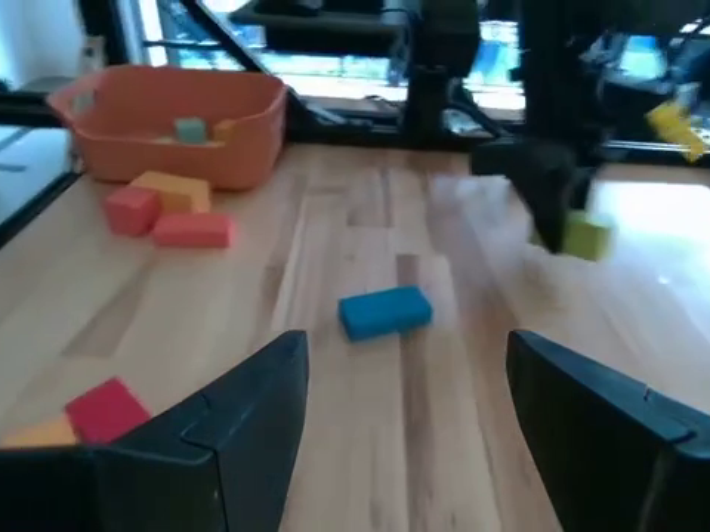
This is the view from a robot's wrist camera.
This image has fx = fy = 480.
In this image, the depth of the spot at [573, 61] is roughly 330 mm.
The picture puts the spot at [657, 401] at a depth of 69 mm.
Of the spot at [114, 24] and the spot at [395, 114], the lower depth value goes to the spot at [114, 24].
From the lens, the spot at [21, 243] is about 395 mm away.
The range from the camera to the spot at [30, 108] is 582 mm.
